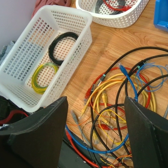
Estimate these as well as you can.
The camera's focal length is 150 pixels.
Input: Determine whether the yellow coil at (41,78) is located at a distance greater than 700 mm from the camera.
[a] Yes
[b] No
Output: [b]
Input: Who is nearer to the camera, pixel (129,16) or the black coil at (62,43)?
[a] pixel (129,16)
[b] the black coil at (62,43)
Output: [a]
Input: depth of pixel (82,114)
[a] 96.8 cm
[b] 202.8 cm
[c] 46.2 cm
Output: [c]
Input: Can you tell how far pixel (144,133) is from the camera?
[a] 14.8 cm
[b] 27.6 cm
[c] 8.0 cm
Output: [c]
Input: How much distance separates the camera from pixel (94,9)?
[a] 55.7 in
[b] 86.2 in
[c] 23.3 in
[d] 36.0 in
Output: [c]
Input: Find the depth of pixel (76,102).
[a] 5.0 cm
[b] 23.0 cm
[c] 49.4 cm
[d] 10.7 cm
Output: [c]
